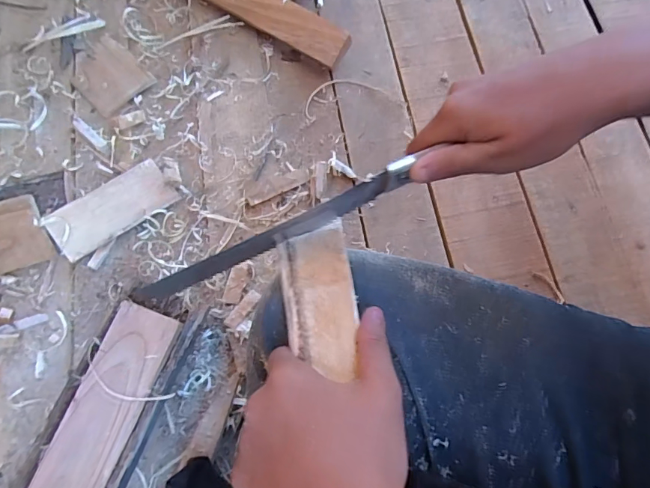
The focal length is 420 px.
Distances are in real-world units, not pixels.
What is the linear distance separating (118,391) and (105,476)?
71 mm

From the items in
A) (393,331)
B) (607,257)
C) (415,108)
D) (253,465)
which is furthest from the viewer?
(415,108)

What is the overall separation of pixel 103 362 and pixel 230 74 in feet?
1.290

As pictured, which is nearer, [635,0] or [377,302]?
[377,302]

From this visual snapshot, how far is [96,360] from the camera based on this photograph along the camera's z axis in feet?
1.279

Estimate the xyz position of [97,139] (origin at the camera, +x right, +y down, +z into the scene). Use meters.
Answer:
(-0.287, -0.132, 0.535)

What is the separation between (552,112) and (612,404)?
19.9 cm

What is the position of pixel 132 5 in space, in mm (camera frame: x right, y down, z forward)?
(-279, -347, 615)

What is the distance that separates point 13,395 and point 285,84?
481mm

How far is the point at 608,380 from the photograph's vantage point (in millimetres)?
293

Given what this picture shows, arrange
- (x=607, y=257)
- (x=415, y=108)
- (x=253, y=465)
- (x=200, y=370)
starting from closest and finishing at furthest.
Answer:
1. (x=253, y=465)
2. (x=200, y=370)
3. (x=607, y=257)
4. (x=415, y=108)

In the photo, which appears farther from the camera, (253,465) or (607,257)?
(607,257)

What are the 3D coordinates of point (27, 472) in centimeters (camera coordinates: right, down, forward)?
(-26.3, 20.2, 37.4)

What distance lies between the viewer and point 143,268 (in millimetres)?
478

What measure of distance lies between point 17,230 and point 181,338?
235mm

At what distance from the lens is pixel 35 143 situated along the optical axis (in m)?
0.540

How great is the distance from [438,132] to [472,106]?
0.025m

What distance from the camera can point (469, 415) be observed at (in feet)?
0.875

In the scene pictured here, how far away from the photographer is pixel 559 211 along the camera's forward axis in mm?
510

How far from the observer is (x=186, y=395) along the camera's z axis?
0.439m

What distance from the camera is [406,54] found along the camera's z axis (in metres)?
0.581

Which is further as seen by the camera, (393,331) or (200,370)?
(200,370)

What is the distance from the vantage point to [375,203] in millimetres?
513
